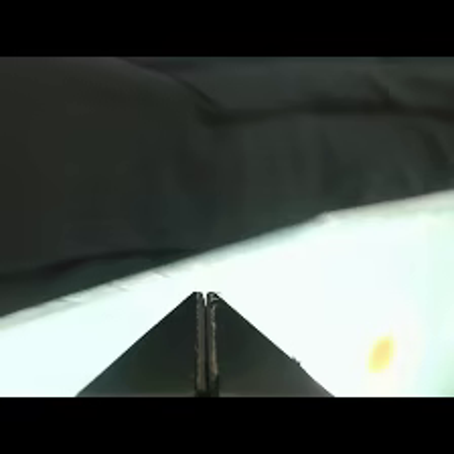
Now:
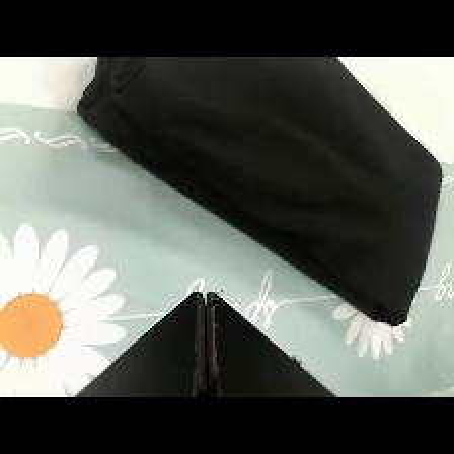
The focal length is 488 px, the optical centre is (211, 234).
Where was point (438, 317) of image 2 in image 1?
[448, 368]
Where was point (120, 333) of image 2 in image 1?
out of view
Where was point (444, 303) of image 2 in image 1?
out of view
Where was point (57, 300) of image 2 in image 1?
out of view
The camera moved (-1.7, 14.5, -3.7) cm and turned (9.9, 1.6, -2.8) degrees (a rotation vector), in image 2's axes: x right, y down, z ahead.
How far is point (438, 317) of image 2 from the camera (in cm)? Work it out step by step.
Match in image 1: (448, 368)
Lens distortion: small
Without the rotation = (448, 368) rotated by (-9.9, -1.6, 2.8) degrees = (437, 474)
Parallax in y = 474 - 317 = 157 px
Pixels from centre = 474 - 234 = 240 px
Depth = (focal length · move down - pixels from centre · move ahead) / parallax = (488 · 14.5 - 240 · (-3.7)) / 157 = (7076 - (-888)) / 157 = 7964 / 157 = 50.7 cm
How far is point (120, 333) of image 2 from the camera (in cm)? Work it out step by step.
Match in image 1: out of view, so can't triangulate
Depth ≈ 31.8 cm
